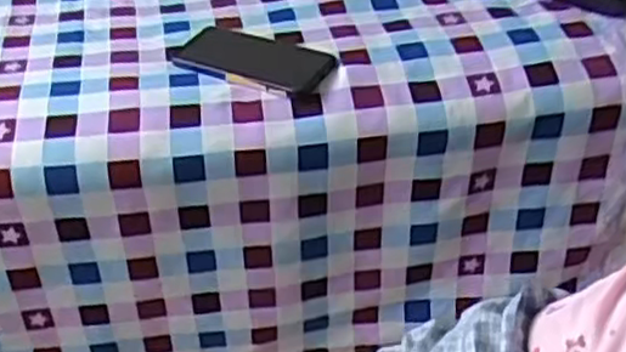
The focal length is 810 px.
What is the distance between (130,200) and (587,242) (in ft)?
1.635

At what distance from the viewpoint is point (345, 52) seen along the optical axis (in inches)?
33.54

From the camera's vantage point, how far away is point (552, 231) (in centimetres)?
90.7

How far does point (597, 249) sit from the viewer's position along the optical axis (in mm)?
917

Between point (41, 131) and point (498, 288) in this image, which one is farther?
point (498, 288)

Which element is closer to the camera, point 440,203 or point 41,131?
point 41,131

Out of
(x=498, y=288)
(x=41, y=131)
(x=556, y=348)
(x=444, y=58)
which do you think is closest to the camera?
(x=556, y=348)

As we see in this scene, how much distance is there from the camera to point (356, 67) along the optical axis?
825 mm

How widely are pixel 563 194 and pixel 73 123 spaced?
512 mm

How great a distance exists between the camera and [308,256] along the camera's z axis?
0.867m

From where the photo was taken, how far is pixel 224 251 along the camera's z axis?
0.837 meters

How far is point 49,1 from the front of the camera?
3.181 feet

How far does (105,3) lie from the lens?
97.3cm

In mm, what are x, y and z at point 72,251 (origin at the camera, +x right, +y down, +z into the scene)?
(-240, 76, 798)

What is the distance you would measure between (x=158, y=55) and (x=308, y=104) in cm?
18.3

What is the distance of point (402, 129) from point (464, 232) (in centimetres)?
15.9

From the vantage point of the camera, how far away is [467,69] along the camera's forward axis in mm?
837

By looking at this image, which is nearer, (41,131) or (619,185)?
(41,131)

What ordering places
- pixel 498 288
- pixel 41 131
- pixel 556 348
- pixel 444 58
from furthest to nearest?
pixel 498 288 → pixel 444 58 → pixel 41 131 → pixel 556 348

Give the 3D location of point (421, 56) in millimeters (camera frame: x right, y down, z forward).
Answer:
(110, -123, 846)

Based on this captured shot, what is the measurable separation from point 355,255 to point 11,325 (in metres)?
0.373

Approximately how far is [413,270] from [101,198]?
0.354m

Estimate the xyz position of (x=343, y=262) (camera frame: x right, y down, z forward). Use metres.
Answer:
(0.032, 0.094, 0.885)
